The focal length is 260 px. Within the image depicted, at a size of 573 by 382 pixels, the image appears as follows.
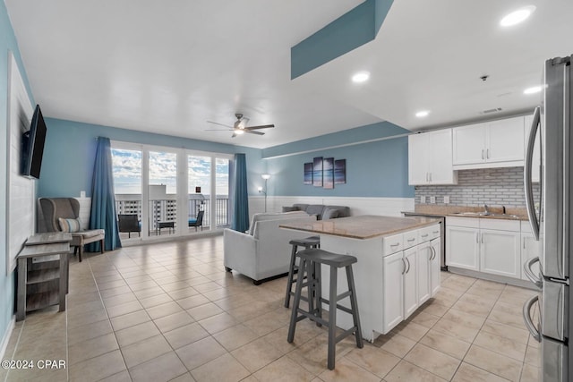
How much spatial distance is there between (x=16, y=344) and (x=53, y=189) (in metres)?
4.07

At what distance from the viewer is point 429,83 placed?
9.15ft

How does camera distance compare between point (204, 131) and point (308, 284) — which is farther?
point (204, 131)

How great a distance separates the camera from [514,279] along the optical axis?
343cm

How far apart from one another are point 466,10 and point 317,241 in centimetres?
216

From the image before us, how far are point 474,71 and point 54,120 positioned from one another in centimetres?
697

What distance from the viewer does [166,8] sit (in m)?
2.06

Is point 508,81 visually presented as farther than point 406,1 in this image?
Yes

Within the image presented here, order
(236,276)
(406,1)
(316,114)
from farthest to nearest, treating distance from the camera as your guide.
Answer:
1. (316,114)
2. (236,276)
3. (406,1)

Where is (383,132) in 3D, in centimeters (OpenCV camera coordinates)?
(199, -119, 532)

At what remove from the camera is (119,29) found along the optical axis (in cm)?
236

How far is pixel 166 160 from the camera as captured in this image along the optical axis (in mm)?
6613

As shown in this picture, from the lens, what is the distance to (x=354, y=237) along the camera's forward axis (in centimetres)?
188

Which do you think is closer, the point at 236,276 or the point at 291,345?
the point at 291,345

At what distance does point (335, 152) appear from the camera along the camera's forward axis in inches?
262

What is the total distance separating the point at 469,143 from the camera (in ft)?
13.0

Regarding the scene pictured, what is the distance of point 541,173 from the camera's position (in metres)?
1.21

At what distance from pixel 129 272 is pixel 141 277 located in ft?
1.36

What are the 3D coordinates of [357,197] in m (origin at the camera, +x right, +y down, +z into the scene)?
(1.69, 0.15, 6.16)

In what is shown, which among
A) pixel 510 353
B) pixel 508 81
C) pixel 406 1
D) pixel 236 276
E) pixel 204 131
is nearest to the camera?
pixel 406 1

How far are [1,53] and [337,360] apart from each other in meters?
3.42

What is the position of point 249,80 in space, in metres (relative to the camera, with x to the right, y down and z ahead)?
(-0.48, -1.44, 3.37)

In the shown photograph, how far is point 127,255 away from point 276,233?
3410 mm
